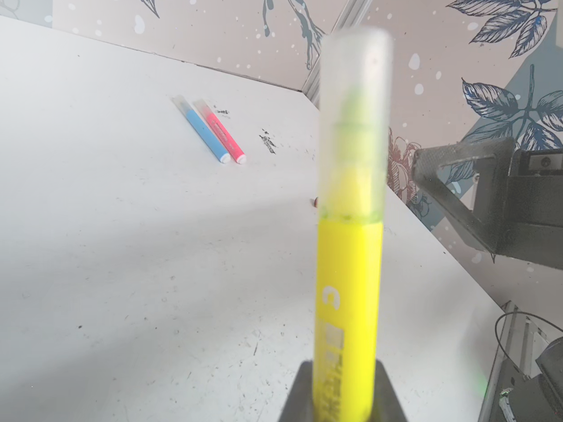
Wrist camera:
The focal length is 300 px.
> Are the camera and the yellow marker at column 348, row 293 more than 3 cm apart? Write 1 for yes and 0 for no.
1
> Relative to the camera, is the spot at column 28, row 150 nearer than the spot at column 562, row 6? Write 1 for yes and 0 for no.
0
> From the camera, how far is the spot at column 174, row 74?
55.8 cm.
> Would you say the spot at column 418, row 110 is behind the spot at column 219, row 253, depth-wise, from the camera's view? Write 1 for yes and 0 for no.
1
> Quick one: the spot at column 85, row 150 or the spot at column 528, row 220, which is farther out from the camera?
The spot at column 85, row 150.
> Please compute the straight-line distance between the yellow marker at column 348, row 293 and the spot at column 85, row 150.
36.8 cm.
